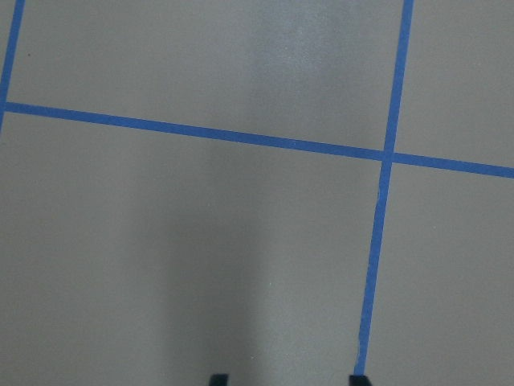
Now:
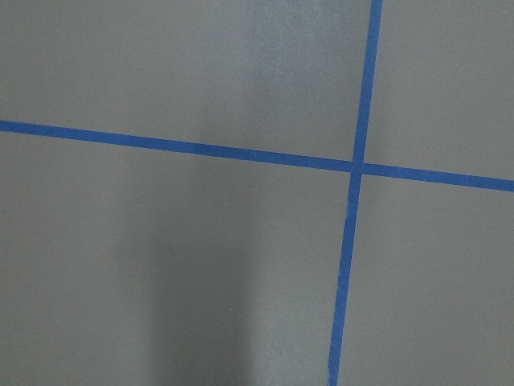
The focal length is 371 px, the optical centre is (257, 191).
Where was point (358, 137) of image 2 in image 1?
[389, 129]
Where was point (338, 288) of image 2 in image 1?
[369, 266]
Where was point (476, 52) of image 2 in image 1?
[498, 53]
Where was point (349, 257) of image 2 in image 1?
[380, 238]
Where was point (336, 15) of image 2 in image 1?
[370, 18]
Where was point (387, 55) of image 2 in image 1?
[416, 54]
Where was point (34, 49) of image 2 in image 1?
[94, 44]
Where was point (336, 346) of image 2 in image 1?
[366, 319]
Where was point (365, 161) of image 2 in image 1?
[395, 150]
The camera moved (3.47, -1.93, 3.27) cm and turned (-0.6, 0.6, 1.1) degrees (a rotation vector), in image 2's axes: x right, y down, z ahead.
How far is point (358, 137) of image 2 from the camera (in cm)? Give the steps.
In image 1: (389, 129)
Lens distortion: small
With the camera's turn undone = (389, 129) rotated by (0.6, -0.6, -1.1) degrees = (384, 123)
Shift in x = 384 - 358 = 26 px
Pixels from centre = 384 - 257 = 127 px
Depth = (focal length * move right - pixels from centre * move ahead) / shift = (371 * 3.47 - 127 * 3.27) / 26 = (1287.37 - 415.29) / 26 = 872.08 / 26 = 33.5 cm
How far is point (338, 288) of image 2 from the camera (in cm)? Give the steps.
In image 1: (369, 266)
Lens distortion: small
With the camera's turn undone = (369, 266) rotated by (0.6, -0.6, -1.1) degrees = (366, 260)
Shift in x = 366 - 338 = 28 px
Pixels from centre = 366 - 257 = 109 px
Depth = (focal length * move right - pixels from centre * move ahead) / shift = (371 * 3.47 - 109 * 3.27) / 28 = (1287.37 - 356.43) / 28 = 930.94 / 28 = 33.2 cm
